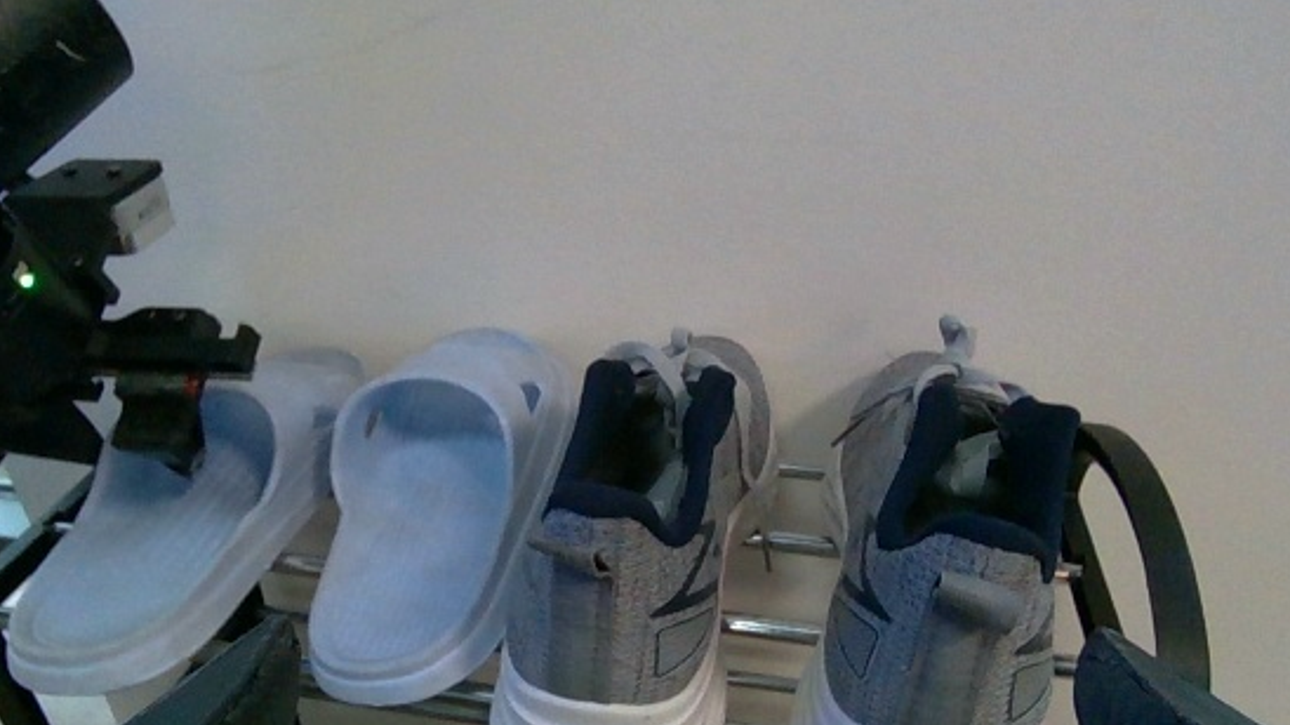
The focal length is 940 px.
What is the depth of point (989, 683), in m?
0.26
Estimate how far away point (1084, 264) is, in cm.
43.7
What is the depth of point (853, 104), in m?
0.42
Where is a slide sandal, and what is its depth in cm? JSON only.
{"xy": [453, 441], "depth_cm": 45.4}
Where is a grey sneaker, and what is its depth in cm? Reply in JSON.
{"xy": [923, 695], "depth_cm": 27.0}
